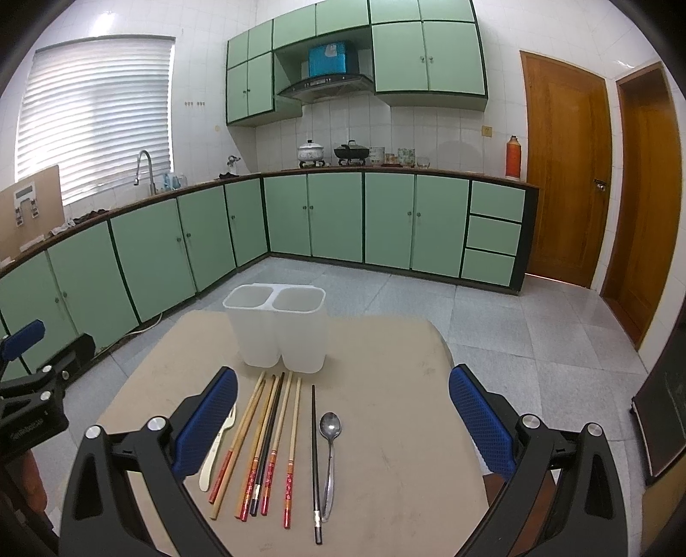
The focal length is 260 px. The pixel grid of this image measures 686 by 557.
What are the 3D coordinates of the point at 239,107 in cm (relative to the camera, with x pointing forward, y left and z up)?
(189.9, 98.0, 173.5)

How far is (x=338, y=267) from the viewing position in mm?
2090

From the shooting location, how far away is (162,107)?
4.491 ft

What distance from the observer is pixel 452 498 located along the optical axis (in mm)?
200

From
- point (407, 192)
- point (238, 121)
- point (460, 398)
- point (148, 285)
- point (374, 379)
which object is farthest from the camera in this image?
point (238, 121)

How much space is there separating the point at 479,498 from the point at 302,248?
84.30 inches

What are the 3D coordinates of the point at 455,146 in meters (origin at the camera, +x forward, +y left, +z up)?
(1.762, -0.907, 1.172)

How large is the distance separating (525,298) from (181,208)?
2.395 meters

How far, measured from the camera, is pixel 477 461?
0.238 m

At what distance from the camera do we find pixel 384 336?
47.5 cm

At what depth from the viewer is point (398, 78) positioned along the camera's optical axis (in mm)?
1331

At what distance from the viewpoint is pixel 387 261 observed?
191.1 centimetres

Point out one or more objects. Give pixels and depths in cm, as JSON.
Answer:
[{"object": "beige table", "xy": [386, 428], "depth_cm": 30.0}, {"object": "white holder", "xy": [279, 326], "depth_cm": 35.5}]

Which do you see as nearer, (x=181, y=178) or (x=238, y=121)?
(x=181, y=178)

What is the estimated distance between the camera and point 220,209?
1.720 meters

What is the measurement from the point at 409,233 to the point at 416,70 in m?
1.192

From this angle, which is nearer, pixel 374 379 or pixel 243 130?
pixel 374 379

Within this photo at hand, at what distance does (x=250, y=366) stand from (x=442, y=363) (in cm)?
31.8
